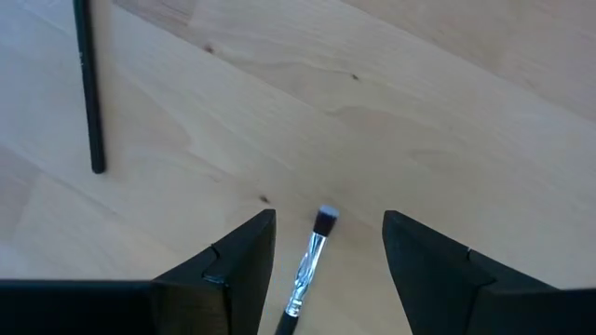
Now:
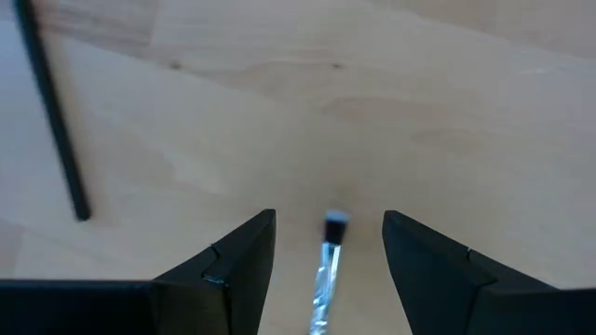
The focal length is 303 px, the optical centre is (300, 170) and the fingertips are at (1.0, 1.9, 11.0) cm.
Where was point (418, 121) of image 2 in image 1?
[415, 139]
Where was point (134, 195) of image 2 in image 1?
[149, 159]
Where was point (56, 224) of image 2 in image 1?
[74, 172]
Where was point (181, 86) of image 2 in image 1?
[210, 68]
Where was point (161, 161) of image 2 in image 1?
[179, 132]
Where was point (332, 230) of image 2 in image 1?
[323, 222]
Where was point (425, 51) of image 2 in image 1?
[435, 79]
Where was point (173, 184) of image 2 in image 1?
[185, 155]
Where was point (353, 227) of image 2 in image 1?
[341, 221]
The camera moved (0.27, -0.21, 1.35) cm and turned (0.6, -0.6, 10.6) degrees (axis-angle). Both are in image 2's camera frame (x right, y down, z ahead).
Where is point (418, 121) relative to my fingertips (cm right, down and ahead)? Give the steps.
Match in image 1: (415, 139)
Lens distortion: small
Without the rotation = (415, 139) rotated by (-0.6, 0.6, -10.6) degrees = (411, 121)
Shift in x = 411 - 418 = -7 px, too small to triangulate
Depth by eye ≈ 11.9 cm
Right of the camera = (x - centre x) * depth / focal length = (418 - 300) * 11.9 / 303 = 4.6 cm
Down from the camera = (y - centre y) * depth / focal length = (121 - 170) * 11.9 / 303 = -1.9 cm
From the fingertips = (right, down, depth) - fingertips = (4.6, -1.9, 11.9) - (1.0, 1.9, 11.0) = (3.6, -3.8, 0.9) cm
Between the fingers? no
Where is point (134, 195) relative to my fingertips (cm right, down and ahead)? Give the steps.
Match in image 1: (149, 159)
Lens distortion: small
Without the rotation = (149, 159) rotated by (-0.6, 0.6, -10.6) degrees = (154, 190)
Shift in x = 154 - 134 = 20 px
Pixels from centre = 154 - 300 = -146 px
Depth = (focal length * move right - pixels from centre * move ahead) / shift = (303 * 0.27 - (-146) * 1.35) / 20 = (81.81 - (-197.1)) / 20 = 278.91 / 20 = 13.9 cm
Right of the camera = (x - centre x) * depth / focal length = (134 - 300) * 13.9 / 303 = -7.6 cm
Down from the camera = (y - centre y) * depth / focal length = (195 - 170) * 13.9 / 303 = 1.1 cm
From the fingertips = (right, down, depth) - fingertips = (-7.6, 1.1, 13.9) - (1.0, 1.9, 11.0) = (-8.6, -0.8, 2.9) cm
Between the fingers? no
